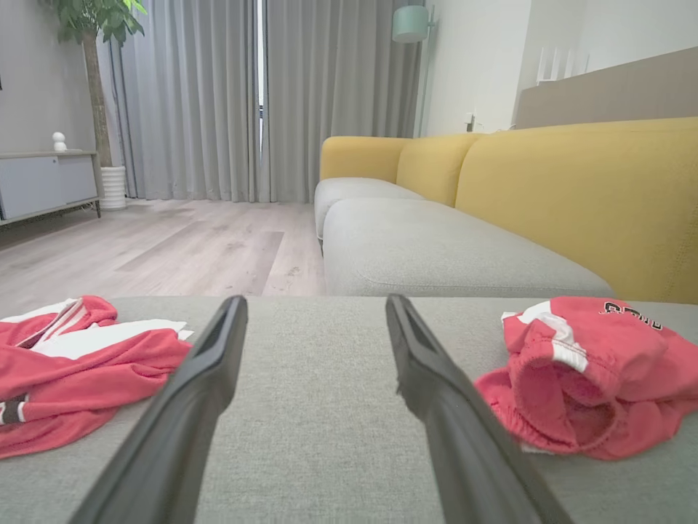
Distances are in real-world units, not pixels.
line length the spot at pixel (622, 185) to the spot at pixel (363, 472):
3.0 feet.
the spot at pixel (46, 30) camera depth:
7.9 feet.
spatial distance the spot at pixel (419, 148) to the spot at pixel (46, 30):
9.4 feet.
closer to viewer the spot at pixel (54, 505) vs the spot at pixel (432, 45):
The spot at pixel (54, 505).
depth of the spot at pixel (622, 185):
2.7 feet.
